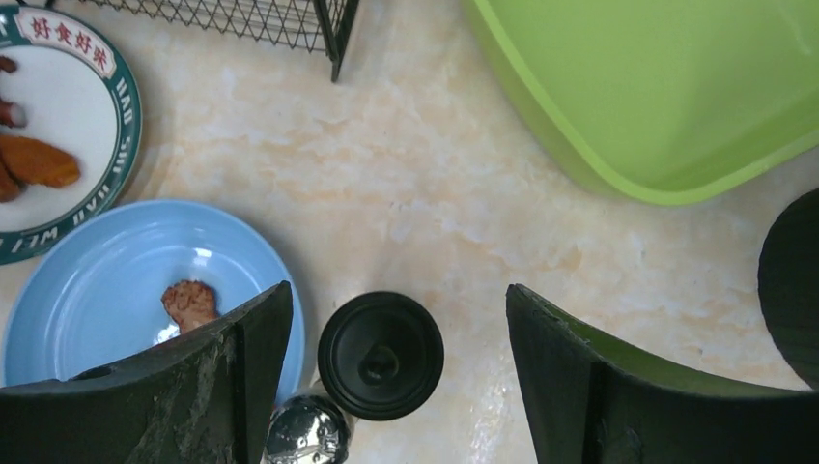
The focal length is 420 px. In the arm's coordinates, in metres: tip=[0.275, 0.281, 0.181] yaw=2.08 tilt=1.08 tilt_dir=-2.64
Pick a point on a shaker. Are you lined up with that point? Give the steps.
Shaker: pixel (382, 342)
Where the gripper would land, going straight down: (398, 301)
Gap right in the image ≈ -0.008 m
Gap up in the image ≈ -0.020 m
Image right, in the arm's axes = (cos(yaw), sin(yaw)) = (cos(2.08), sin(2.08)) = (-0.487, 0.873)
Image up, in the arm's axes = (-sin(yaw), cos(yaw)) = (-0.873, -0.487)
Move = gap right × image right + gap up × image up = -0.008 × (-0.487, 0.873) + (-0.020) × (-0.873, -0.487) = (0.021, 0.003) m
Target = tip + move = (0.275, 0.281) + (0.021, 0.003) = (0.296, 0.284) m
Distance to move = √(0.021² + 0.003²) = 0.021 m
Lined up (within 0.02 m)? 0.021 ≥ 0.02, so no
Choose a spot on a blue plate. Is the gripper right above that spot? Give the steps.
Blue plate: pixel (89, 318)
Where the gripper would land, going straight down: (398, 301)
Gap right in the image ≈ -0.222 m
Gap up in the image ≈ -0.009 m
Image right, in the arm's axes = (cos(yaw), sin(yaw)) = (cos(2.08), sin(2.08)) = (-0.487, 0.873)
Image up, in the arm's axes = (-sin(yaw), cos(yaw)) = (-0.873, -0.487)
Move = gap right × image right + gap up × image up = -0.222 × (-0.487, 0.873) + (-0.009) × (-0.873, -0.487) = (0.116, -0.189) m
Target = tip + move = (0.275, 0.281) + (0.116, -0.189) = (0.391, 0.092) m
Distance to move = √(0.116² + (-0.189)²) = 0.222 m
Lined up (within 0.02 m)? 0.222 ≥ 0.02, so no
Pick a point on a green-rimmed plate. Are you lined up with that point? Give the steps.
Green-rimmed plate: pixel (72, 84)
Where the gripper would land, going straight down: (398, 301)
Gap right in the image ≈ -0.259 m
Gap up in the image ≈ 0.171 m
Image right, in the arm's axes = (cos(yaw), sin(yaw)) = (cos(2.08), sin(2.08)) = (-0.487, 0.873)
Image up, in the arm's axes = (-sin(yaw), cos(yaw)) = (-0.873, -0.487)
Move = gap right × image right + gap up × image up = -0.259 × (-0.487, 0.873) + 0.171 × (-0.873, -0.487) = (-0.023, -0.309) m
Target = tip + move = (0.275, 0.281) + (-0.023, -0.309) = (0.252, -0.028) m
Distance to move = √((-0.023)² + (-0.309)²) = 0.310 m
Lined up (within 0.02 m)? 0.310 ≥ 0.02, so no
